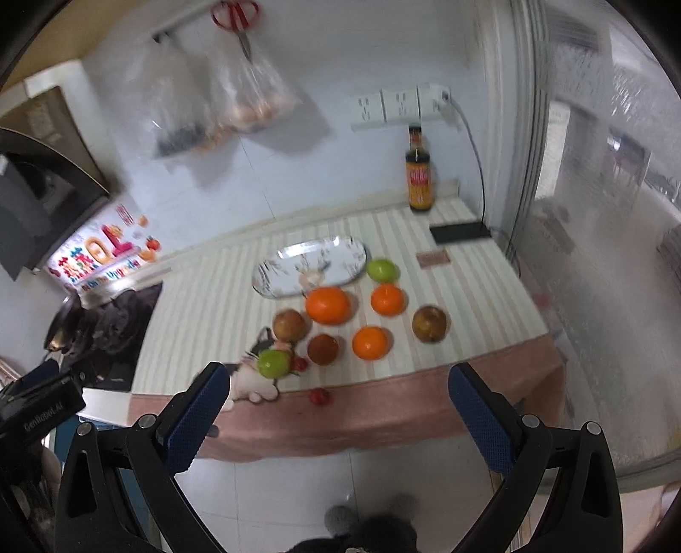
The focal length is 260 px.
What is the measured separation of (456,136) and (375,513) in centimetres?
138.5

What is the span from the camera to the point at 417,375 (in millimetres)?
420

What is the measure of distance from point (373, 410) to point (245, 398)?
0.245 metres

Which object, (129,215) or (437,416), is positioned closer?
(437,416)

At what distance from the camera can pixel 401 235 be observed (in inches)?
25.40

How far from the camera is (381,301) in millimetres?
482

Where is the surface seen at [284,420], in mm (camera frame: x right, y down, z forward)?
(-94, 231, 415)

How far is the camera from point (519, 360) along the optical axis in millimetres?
381

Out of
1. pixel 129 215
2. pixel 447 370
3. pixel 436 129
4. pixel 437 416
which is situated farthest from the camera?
pixel 129 215

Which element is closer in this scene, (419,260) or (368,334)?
(368,334)

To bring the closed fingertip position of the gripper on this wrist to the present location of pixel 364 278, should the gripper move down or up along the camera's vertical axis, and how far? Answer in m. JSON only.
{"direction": "up", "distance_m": 0.061}

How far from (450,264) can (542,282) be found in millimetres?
274

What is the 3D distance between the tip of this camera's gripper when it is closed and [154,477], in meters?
0.101

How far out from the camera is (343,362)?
1.533 feet

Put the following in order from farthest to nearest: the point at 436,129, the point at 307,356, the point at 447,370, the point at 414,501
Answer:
the point at 414,501
the point at 436,129
the point at 307,356
the point at 447,370

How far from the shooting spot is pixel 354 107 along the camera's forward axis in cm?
50.7

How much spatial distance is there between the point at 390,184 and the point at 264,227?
38.4 cm

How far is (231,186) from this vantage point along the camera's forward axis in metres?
0.634

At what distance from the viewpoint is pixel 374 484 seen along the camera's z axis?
0.889 metres

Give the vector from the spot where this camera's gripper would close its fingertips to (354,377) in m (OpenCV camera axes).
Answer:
(0.026, 0.119, 0.314)

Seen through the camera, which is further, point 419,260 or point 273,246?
point 273,246

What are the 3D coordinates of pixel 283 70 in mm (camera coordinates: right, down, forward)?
(-120, -478, 418)

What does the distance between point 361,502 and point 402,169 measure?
125.2 cm

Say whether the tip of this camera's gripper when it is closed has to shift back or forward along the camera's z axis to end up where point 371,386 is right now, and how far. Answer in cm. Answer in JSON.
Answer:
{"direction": "forward", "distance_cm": 29.7}

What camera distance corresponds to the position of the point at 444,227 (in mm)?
622

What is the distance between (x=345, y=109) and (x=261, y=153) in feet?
0.766

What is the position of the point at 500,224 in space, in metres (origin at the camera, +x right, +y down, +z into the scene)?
(0.456, -0.183, 0.625)
